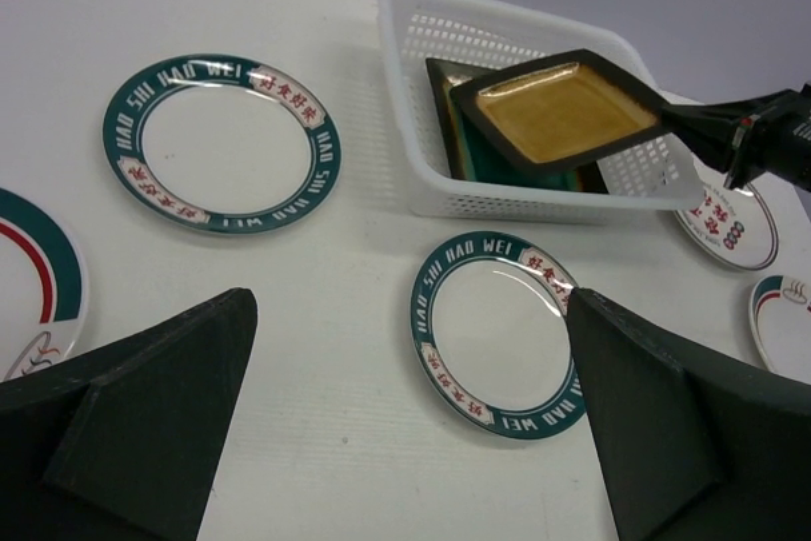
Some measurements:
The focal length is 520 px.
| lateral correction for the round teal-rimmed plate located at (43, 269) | Left. |
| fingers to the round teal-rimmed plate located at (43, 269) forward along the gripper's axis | 13 cm. |
